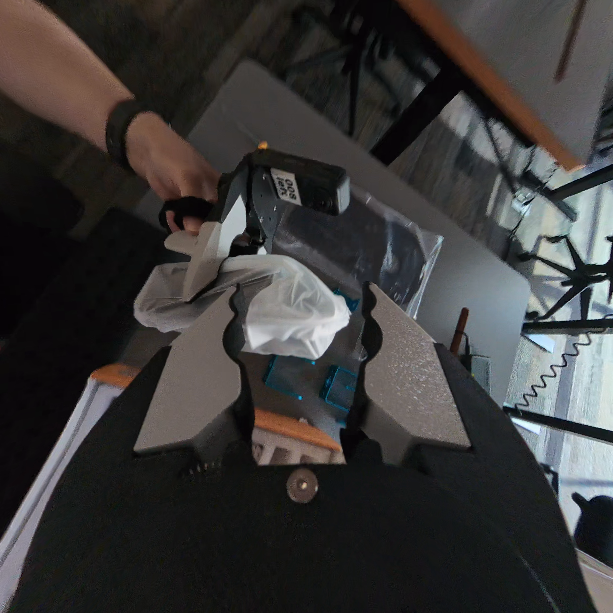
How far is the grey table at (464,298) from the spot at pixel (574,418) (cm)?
200.0 centimetres
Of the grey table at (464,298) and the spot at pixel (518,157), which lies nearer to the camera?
the grey table at (464,298)
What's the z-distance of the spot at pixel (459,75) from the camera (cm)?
60.1 centimetres
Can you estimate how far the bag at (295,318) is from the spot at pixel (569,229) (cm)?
267.2 centimetres
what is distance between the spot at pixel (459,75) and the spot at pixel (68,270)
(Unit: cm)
86.2 centimetres
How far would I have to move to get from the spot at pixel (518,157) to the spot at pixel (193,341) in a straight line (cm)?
248.2 centimetres
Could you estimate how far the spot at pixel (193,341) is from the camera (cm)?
9.3 centimetres
